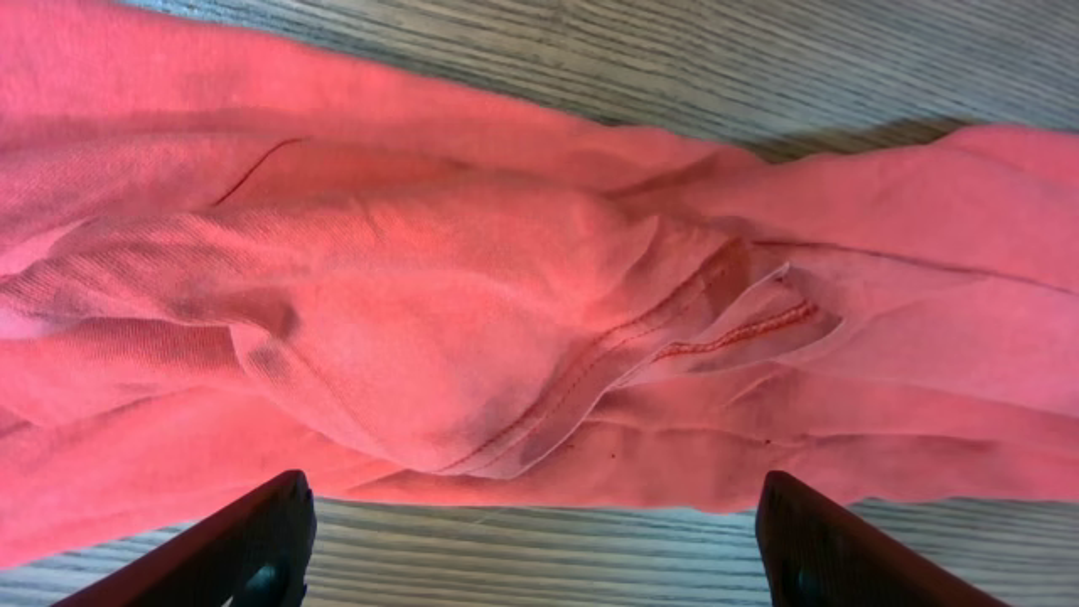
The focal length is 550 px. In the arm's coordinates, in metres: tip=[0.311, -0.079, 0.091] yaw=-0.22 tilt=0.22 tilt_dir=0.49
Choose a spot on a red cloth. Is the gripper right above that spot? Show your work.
Red cloth: pixel (435, 294)
Spot straight below the gripper: (488, 315)
Offset right in the image ≈ -0.017 m
Offset up in the image ≈ 0.015 m
Image right, in the arm's axes = (cos(yaw), sin(yaw)) = (cos(-0.22), sin(-0.22)) = (0.976, -0.218)
Image up, in the arm's axes = (-sin(yaw), cos(yaw)) = (0.218, 0.976)
Move = offset right * image right + offset up * image up = -0.017 * (0.976, -0.218) + 0.015 * (0.218, 0.976) = (-0.013, 0.018) m
Goal = tip + move = (0.311, -0.079) + (-0.013, 0.018) = (0.298, -0.061) m
Distance to move = sqrt((-0.013)^2 + 0.018^2) = 0.022 m
Lined up (within 0.02 m)? 0.022 >= 0.02, so no
